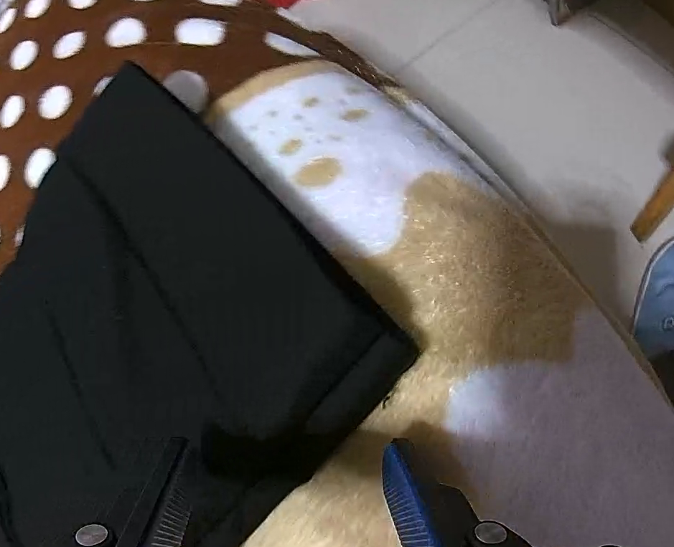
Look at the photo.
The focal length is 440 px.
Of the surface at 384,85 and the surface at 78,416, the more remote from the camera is the surface at 384,85.
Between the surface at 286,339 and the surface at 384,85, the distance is 15.7 centimetres.
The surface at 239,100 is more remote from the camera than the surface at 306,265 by 5.4 centimetres.
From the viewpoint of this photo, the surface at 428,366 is 12.7 centimetres away.
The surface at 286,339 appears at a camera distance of 12.2 centimetres.
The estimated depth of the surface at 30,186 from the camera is 20.9 centimetres.
